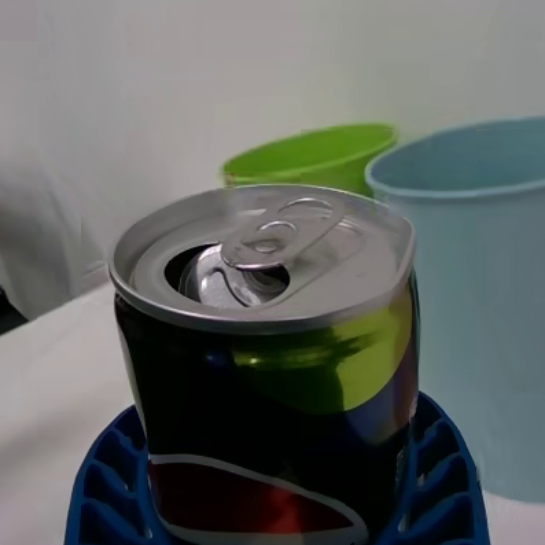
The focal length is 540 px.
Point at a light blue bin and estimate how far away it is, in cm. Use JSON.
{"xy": [512, 246], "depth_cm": 28.7}
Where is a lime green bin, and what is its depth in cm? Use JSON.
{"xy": [341, 166], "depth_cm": 41.1}
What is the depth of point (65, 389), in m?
0.636
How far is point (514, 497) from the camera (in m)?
0.357
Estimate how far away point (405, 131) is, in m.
0.518
